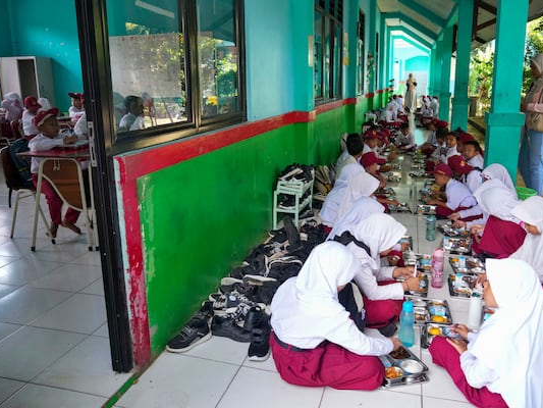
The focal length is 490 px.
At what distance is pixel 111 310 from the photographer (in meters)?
2.69

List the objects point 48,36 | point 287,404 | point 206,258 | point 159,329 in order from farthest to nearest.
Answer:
point 48,36 → point 206,258 → point 159,329 → point 287,404

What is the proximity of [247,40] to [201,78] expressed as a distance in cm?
102

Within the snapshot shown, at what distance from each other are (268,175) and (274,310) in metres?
2.53

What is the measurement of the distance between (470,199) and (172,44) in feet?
12.2

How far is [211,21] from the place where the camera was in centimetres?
381

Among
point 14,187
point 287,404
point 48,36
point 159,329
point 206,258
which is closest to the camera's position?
point 287,404

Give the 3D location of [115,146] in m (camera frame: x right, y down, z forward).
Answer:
(-0.82, -0.30, 2.61)

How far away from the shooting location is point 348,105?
10.4 metres

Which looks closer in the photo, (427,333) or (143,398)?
(143,398)

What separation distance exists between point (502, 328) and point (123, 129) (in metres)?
2.17

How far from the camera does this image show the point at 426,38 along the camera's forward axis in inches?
875

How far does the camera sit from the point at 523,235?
4114mm

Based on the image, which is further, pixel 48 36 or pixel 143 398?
pixel 48 36

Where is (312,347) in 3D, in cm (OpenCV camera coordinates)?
(22, 77, 263)

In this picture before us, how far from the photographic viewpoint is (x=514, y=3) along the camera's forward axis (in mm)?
5492

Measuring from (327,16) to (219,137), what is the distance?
5.19 metres

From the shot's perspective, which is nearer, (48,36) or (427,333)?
(427,333)

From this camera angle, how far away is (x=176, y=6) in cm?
329

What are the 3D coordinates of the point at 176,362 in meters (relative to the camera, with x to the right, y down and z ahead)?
(-0.56, 0.94, 2.93)

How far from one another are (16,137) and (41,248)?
689 cm

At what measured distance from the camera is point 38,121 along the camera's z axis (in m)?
5.38

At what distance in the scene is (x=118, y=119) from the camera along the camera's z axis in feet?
8.77
